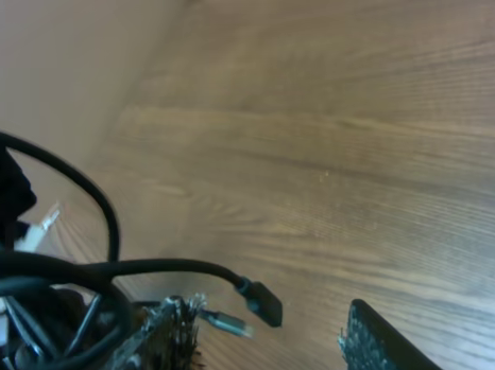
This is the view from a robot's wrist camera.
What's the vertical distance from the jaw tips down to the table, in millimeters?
250 mm
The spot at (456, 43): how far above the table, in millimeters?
0 mm
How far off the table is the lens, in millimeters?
332 mm
